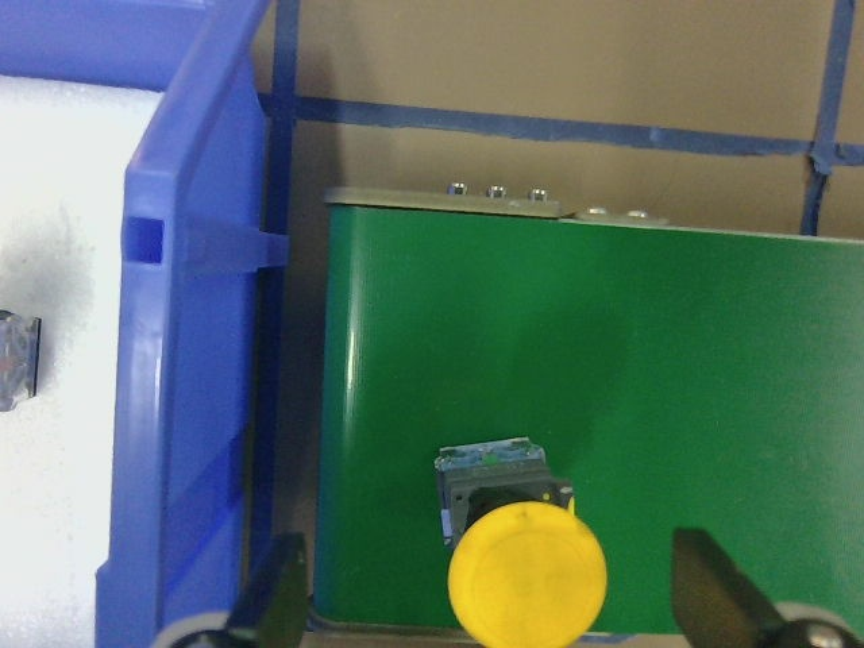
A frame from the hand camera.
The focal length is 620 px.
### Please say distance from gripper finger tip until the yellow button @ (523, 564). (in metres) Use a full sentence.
The Euclidean distance from the gripper fingertips to the yellow button @ (523, 564) is 0.010 m.

